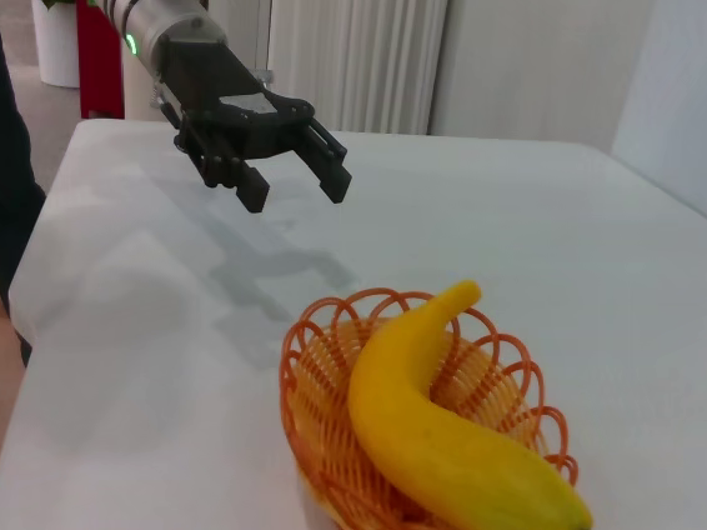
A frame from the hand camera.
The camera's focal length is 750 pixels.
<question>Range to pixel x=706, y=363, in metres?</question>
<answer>0.496 metres</answer>
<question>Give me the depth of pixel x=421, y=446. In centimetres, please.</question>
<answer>29.5 centimetres</answer>
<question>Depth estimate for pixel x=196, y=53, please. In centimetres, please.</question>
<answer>50.2 centimetres</answer>
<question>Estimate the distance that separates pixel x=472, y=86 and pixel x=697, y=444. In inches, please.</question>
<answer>50.1 inches</answer>
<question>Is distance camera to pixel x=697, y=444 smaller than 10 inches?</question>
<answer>no</answer>
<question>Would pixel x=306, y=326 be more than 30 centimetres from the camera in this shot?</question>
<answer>yes</answer>
